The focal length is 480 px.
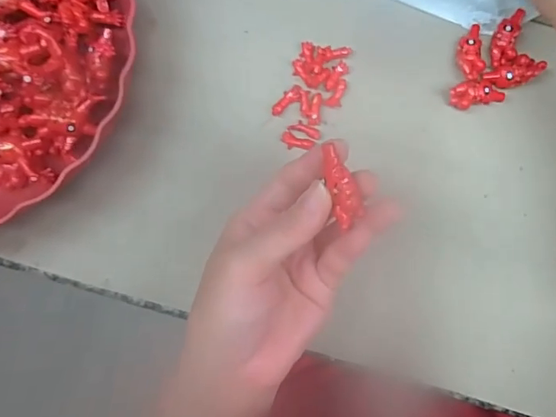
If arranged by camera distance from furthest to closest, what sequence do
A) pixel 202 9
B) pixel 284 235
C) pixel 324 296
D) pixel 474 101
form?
pixel 202 9
pixel 474 101
pixel 324 296
pixel 284 235

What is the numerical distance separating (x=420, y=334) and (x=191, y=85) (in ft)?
0.784

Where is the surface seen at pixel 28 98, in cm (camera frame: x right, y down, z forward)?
(-15.0, -6.8, 31.1)

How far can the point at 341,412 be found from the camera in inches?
12.15

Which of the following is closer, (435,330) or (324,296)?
(324,296)

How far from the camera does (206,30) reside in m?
0.344

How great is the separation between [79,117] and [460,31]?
0.864 ft

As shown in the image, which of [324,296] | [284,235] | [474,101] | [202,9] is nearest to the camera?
[284,235]

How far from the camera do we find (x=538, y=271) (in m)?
0.314

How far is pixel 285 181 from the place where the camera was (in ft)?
0.829

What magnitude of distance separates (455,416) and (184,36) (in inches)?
12.68

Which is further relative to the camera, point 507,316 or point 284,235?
point 507,316

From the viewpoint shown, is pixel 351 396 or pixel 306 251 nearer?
pixel 306 251

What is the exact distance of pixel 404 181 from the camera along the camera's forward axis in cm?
32.9

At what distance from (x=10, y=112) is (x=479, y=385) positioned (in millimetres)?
350

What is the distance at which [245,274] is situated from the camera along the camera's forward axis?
0.227 meters

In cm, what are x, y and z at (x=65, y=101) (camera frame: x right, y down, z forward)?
(-13.1, -6.7, 31.6)

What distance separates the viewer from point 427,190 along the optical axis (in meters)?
0.327

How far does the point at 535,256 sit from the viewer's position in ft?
1.032

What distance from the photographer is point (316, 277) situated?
25.7cm

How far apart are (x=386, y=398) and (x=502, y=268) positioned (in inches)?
4.71

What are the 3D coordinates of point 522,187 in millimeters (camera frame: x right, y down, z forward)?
(172, -15, 314)

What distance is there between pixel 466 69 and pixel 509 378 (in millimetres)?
215
